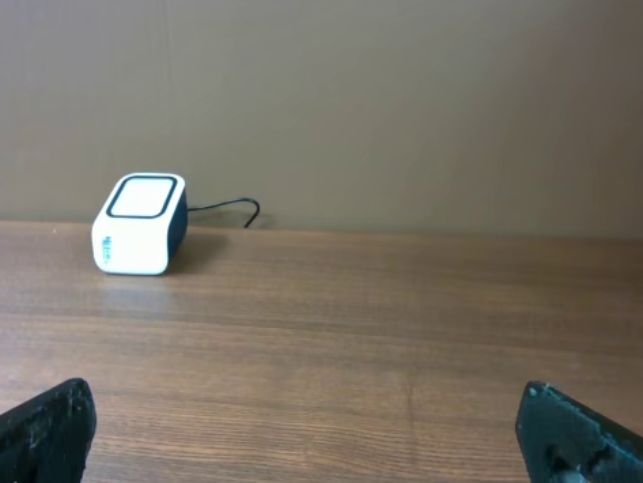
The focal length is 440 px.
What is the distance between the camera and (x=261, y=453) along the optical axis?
29.7 cm

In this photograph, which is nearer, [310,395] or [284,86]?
[310,395]

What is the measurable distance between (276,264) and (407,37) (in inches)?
12.47

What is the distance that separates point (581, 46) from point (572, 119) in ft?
0.277

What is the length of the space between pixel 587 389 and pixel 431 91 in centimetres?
37.4

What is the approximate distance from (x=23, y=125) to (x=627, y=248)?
845 millimetres

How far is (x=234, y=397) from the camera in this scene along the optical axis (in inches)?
13.46

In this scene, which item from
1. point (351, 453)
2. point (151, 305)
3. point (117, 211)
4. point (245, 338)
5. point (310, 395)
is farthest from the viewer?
point (117, 211)

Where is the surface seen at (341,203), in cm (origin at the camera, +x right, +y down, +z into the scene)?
(2.8, -5.4, 62.6)

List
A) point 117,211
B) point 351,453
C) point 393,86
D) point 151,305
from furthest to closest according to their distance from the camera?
1. point 393,86
2. point 117,211
3. point 151,305
4. point 351,453

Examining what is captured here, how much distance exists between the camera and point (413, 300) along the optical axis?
475 mm

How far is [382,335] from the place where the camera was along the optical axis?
420mm

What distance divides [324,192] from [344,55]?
181 millimetres

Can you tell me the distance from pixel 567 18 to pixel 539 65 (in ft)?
0.185

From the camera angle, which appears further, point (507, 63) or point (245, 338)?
point (507, 63)

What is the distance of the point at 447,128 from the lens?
0.577 m

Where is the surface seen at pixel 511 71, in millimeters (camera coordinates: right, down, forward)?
(232, -208, 544)

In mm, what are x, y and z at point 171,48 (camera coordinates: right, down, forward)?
(-189, -244, 548)

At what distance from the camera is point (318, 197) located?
0.624 metres

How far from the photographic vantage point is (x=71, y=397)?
8.5 cm

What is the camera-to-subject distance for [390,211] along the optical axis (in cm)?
62.9

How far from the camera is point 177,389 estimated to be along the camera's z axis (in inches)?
13.67

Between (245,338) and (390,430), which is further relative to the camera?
(245,338)
